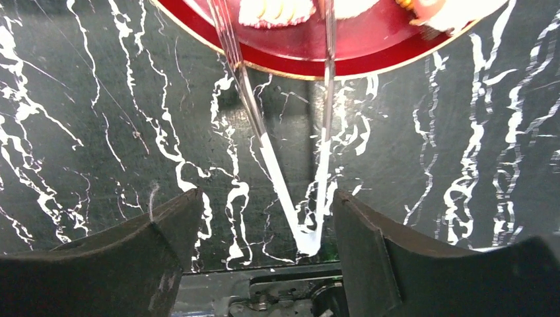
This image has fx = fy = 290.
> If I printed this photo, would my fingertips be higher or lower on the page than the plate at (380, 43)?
lower
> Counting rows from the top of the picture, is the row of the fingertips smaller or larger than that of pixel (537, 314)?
smaller
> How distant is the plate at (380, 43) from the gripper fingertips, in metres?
about 0.151 m
